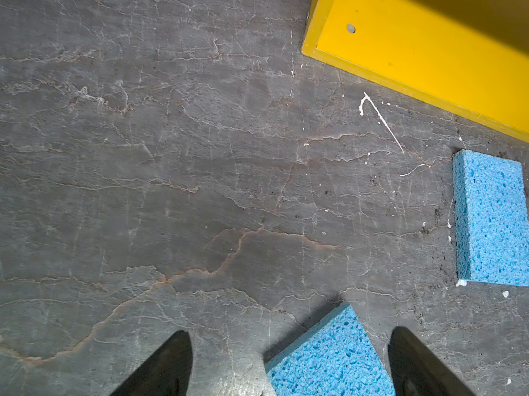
Which direction, right or left, would a camera pan that heads toward the blue sponge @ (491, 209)?
A: right B: left

A

Would taping a card over the left half of the image leave the blue sponge mostly uncovered?
A: no B: yes

B

